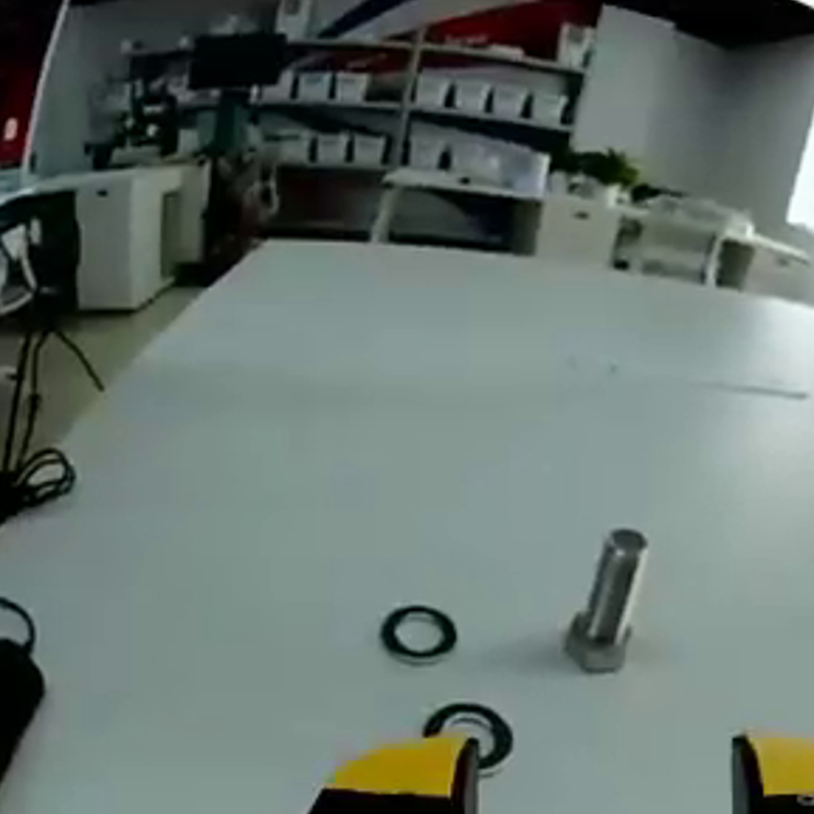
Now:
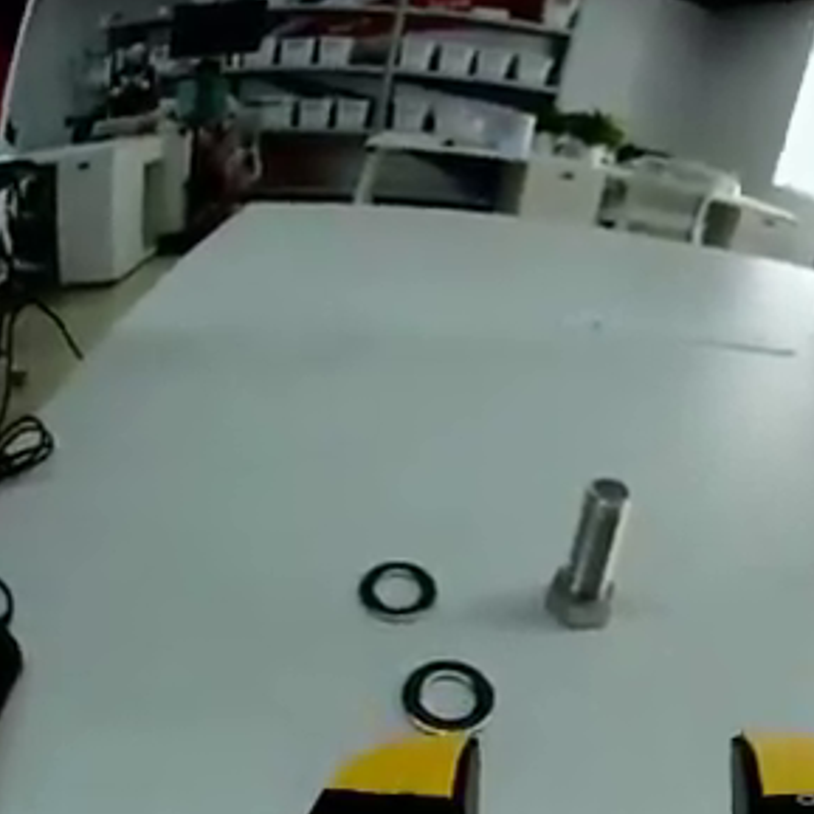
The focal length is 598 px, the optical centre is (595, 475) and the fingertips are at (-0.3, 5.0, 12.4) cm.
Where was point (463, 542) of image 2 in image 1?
[484, 584]
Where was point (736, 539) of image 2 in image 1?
[749, 583]
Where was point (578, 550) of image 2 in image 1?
[596, 596]
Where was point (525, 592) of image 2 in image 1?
[544, 637]
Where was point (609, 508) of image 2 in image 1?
[627, 557]
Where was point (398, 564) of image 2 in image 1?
[419, 608]
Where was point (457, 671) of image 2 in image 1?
[476, 713]
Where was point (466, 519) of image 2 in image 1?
[484, 560]
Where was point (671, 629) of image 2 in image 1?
[685, 671]
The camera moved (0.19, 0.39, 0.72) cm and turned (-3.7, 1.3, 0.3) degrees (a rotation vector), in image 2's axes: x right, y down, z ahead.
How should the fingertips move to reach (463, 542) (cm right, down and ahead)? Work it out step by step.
Same point in image 1: (484, 584)
Lens distortion: small
With the camera's turn undone = (484, 584) rotated by (3.7, -1.3, -0.3) degrees = (472, 546)
Parallax in x = 472 - 463 = 9 px, too small to triangulate
Estimated depth ≈ 29.8 cm
Right of the camera = (x - centre x) · depth / focal length = (463 - 595) · 29.8 / 598 = -6.6 cm
Down from the camera = (y - centre y) · depth / focal length = (542 - 475) · 29.8 / 598 = 3.3 cm
From the fingertips = (right, down, depth) - fingertips = (-6.6, 3.3, 29.8) - (-0.3, 5.0, 12.4) = (-6.3, -1.7, 17.4) cm
Between the fingers? no
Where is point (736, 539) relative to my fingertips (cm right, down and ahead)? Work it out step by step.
Same point in image 1: (749, 583)
Lens distortion: small
With the camera's turn undone = (749, 583) rotated by (3.7, -1.3, -0.3) degrees = (734, 542)
Parallax in y = 542 - 539 = 3 px, too small to triangulate
Estimated depth ≈ 34.9 cm
Right of the camera ≈ 8.4 cm
Down from the camera ≈ 3.8 cm
From the fingertips = (right, down, depth) - fingertips = (8.4, 3.8, 34.9) - (-0.3, 5.0, 12.4) = (8.7, -1.2, 22.5) cm
Between the fingers? no
